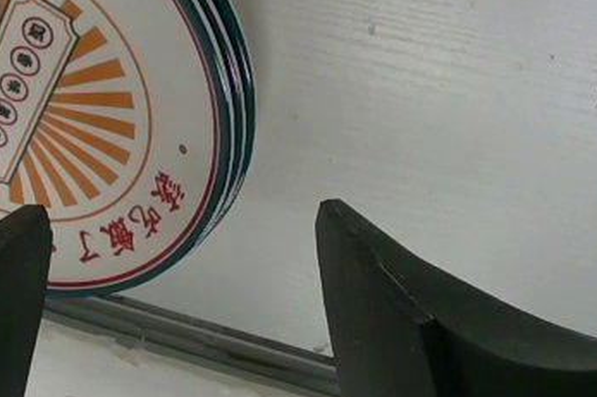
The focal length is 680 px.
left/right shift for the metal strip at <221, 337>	1.2 cm to the right
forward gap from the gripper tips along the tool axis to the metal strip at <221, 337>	4.2 cm
